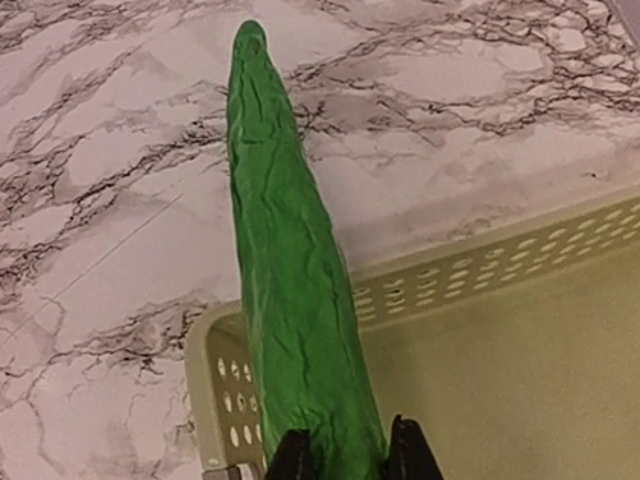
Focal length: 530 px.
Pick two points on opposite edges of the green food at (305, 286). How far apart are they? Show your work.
Real size: about 2.7 cm
Edges: (243, 300), (346, 277)
Apparent size = sqrt((346 - 243)^2 + (300 - 277)^2) = 106 px
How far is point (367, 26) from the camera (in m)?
0.360
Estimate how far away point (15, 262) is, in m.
0.315
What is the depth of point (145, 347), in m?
0.281
